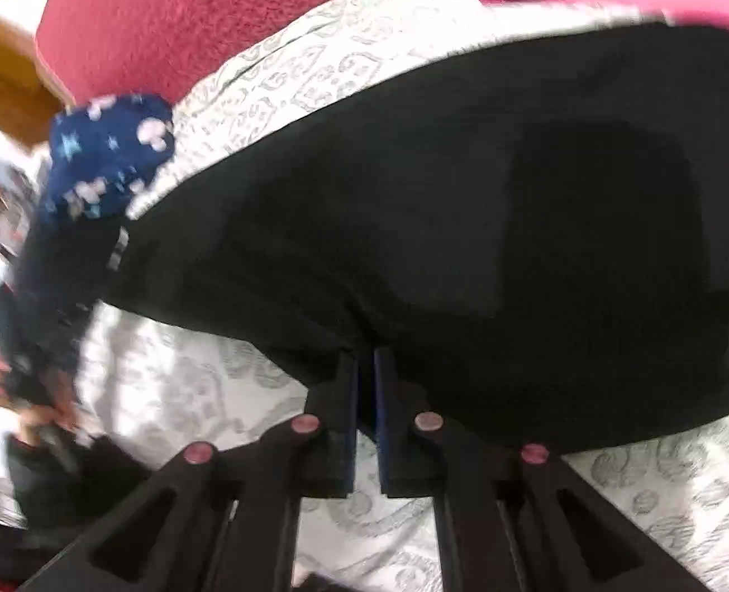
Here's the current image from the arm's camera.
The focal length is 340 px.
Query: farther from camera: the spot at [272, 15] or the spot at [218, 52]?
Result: the spot at [218, 52]
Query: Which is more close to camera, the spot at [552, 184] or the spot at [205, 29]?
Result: the spot at [552, 184]
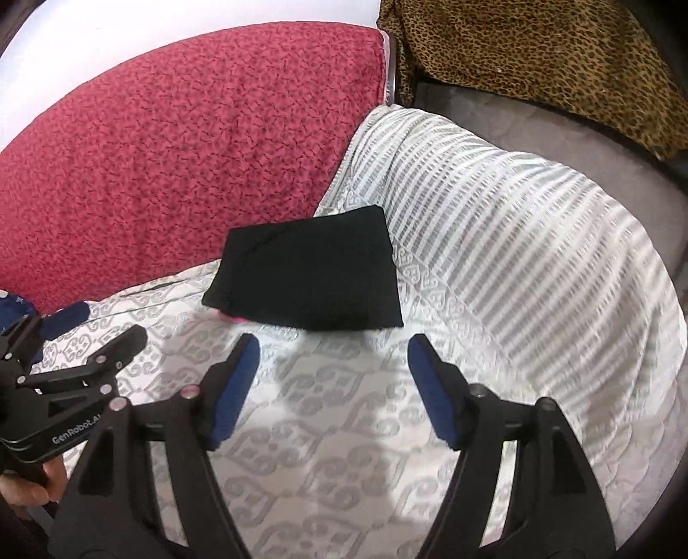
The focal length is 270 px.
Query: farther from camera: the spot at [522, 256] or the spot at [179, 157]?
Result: the spot at [179, 157]
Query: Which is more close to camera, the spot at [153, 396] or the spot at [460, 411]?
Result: the spot at [460, 411]
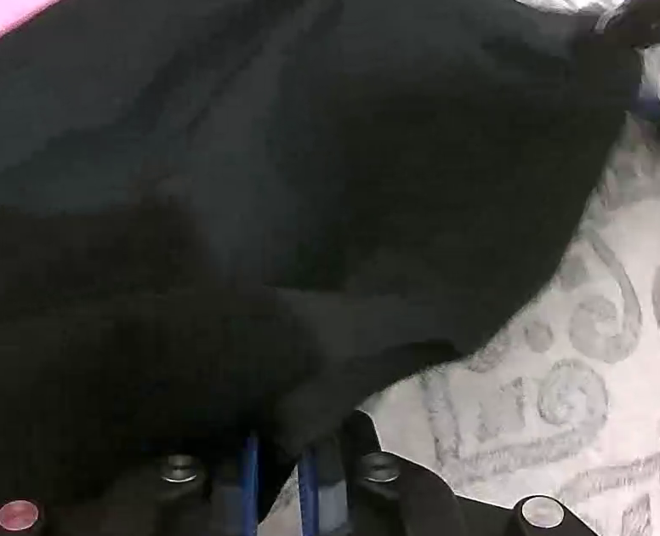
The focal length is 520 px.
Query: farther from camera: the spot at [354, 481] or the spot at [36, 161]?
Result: the spot at [36, 161]
